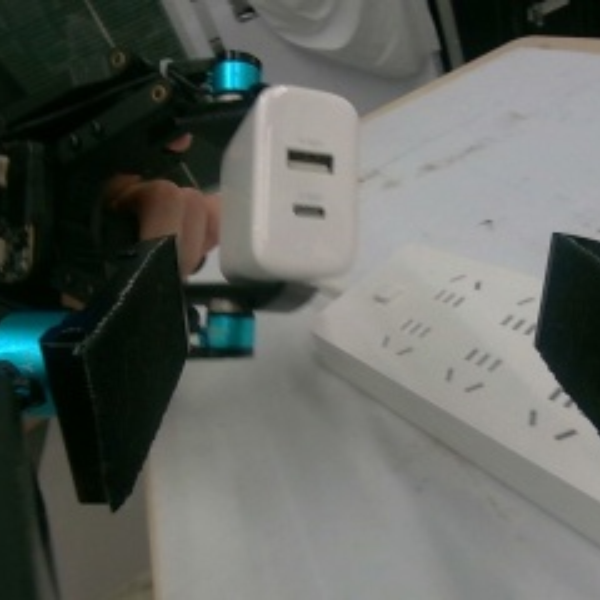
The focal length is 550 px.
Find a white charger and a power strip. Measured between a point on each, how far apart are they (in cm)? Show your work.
White charger: at (288, 166), depth ≈ 13.2 cm
Power strip: at (423, 331), depth ≈ 26.4 cm
Offset across the image ≈ 7.5 cm
Depth offset = 26.4 − 13.2 = 13.2 cm
Distance = √(offset across the image² + depth offset²) = √(7.5² + 13.2²) = 15.2 cm
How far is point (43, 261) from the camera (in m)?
0.180
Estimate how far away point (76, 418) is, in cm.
7.4
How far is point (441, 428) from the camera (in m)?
0.235
